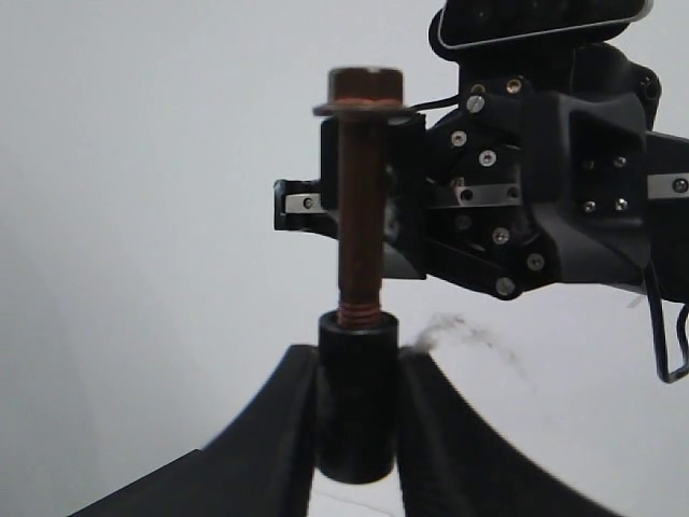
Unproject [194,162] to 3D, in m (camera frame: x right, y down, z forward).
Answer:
(-0.220, -0.107, 0.777)

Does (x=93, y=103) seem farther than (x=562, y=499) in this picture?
Yes

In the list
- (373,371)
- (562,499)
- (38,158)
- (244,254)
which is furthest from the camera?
(38,158)

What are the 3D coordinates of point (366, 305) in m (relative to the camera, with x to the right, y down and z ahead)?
(0.005, 0.015, 0.117)

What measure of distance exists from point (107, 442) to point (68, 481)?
14.6cm

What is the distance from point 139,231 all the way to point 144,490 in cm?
38.0

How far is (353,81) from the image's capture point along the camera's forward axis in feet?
0.366

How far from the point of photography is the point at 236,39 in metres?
0.729

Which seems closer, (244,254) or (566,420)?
(566,420)

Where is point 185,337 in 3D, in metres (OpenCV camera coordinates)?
(-0.247, 0.158, 0.825)

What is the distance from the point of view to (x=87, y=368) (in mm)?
933

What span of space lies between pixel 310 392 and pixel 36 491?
1195mm

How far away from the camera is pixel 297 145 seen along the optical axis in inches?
27.79

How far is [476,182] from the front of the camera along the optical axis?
18.4 centimetres

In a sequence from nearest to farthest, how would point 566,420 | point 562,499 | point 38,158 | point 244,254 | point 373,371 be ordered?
point 562,499, point 373,371, point 566,420, point 244,254, point 38,158

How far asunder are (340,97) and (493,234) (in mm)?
89

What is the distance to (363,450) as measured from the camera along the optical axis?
0.111 m

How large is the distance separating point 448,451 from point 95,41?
0.920 metres

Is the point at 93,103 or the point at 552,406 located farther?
the point at 93,103

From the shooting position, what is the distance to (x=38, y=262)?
3.096 ft

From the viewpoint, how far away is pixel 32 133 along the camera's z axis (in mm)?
910

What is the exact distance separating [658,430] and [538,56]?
54.1 cm

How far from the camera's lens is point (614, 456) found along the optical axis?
1.963 ft
